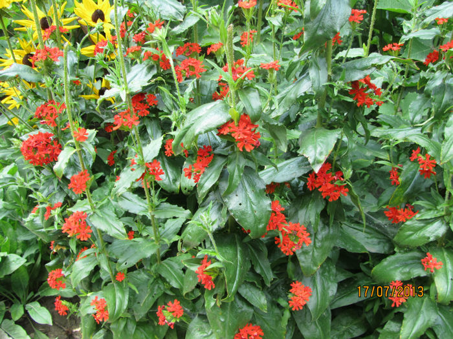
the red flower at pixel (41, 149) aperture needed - 8.3 centimetres
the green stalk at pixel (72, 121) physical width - 0.7 centimetres
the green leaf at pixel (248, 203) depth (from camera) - 89.1 centimetres
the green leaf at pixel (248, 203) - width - 6.8 centimetres
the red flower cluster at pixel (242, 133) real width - 6.3 centimetres
